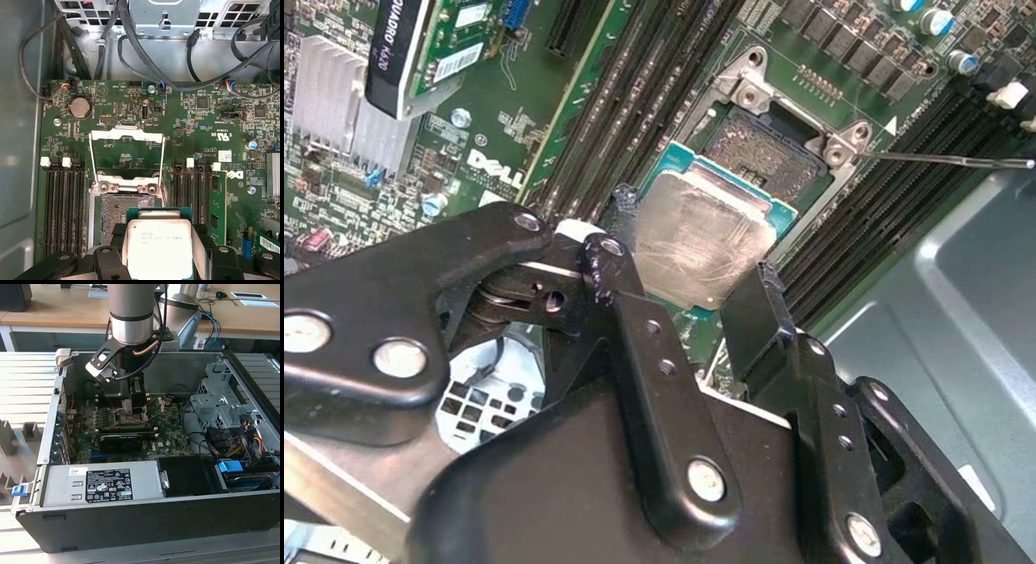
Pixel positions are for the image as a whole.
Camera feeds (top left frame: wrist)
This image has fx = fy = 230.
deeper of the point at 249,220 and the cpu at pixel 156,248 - The point at 249,220.
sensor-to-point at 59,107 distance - 23.8 centimetres.
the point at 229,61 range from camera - 24.9 centimetres.
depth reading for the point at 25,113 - 21.2 centimetres.
